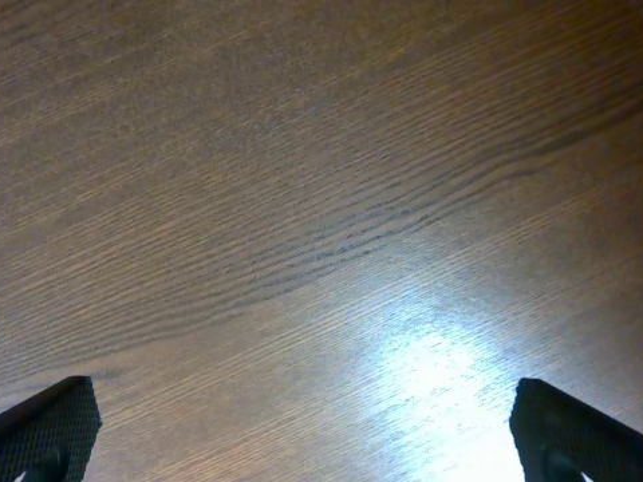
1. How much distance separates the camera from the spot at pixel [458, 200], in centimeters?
25.5cm
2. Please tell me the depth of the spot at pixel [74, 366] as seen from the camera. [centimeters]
23.5cm
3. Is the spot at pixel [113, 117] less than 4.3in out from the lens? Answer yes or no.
no
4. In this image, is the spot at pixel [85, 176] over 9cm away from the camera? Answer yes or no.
yes
